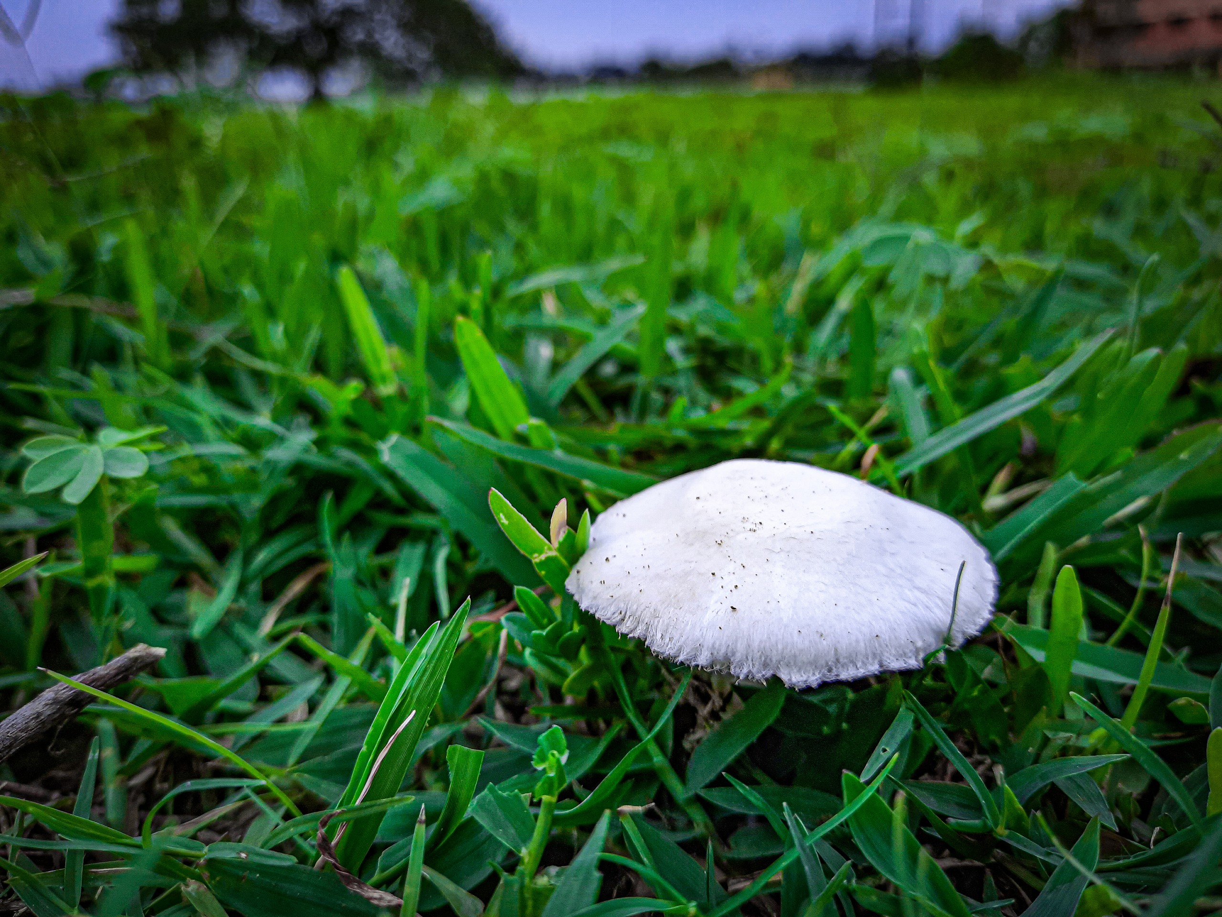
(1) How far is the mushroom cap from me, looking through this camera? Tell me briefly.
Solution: Maybe 0.126 m.
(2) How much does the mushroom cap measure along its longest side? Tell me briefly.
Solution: It's about 0.066 m long.
